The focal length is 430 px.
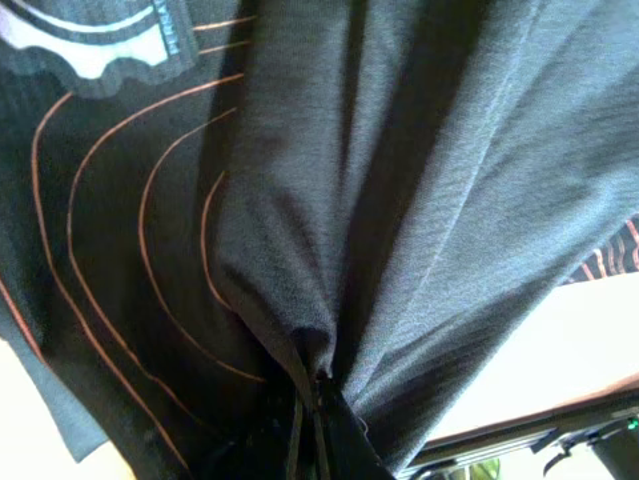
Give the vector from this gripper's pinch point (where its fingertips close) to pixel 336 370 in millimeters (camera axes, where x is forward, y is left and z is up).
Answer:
(60, -9, -12)

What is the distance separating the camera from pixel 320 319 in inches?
5.67

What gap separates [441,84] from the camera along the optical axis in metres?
0.127

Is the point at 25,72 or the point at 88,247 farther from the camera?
the point at 88,247

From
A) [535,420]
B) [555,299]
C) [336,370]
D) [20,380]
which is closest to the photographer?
[336,370]

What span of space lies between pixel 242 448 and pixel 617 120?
7.15 inches

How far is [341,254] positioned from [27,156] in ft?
0.310

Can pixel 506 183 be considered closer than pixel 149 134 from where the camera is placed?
No

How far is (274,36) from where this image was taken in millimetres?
109

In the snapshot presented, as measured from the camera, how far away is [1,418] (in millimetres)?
194

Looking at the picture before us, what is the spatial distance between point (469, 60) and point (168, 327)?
0.408 feet

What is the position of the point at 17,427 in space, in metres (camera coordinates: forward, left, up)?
(0.202, 0.145, -0.090)

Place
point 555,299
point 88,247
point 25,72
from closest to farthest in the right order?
point 25,72, point 88,247, point 555,299

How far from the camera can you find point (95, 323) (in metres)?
0.135

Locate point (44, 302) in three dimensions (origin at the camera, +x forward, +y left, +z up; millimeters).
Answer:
(129, 84, -19)

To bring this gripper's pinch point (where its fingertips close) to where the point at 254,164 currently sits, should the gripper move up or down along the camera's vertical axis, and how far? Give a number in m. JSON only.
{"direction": "up", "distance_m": 0.055}

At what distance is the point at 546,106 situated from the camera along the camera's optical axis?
156mm

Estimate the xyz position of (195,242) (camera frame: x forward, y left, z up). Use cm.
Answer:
(13.2, 3.8, -0.1)

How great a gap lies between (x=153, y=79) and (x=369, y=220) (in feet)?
0.251

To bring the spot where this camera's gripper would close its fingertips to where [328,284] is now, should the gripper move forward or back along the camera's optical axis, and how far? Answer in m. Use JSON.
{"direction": "forward", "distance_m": 0.051}

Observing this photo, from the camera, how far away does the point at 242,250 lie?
13.3 cm

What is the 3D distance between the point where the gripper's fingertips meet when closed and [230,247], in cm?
5.4

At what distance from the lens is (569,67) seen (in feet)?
0.489

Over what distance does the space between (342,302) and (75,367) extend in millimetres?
91

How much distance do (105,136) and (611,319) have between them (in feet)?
1.225

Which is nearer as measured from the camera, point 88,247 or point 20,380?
point 88,247

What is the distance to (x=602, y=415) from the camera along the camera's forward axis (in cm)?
49.8
